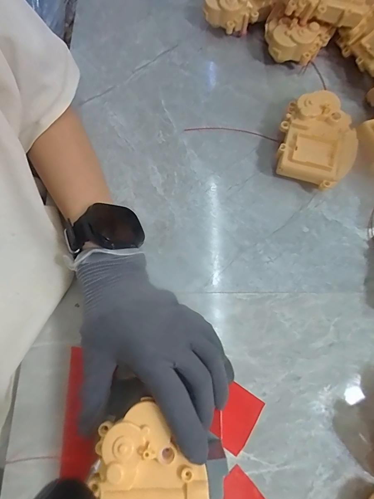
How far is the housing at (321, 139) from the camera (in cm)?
30.7
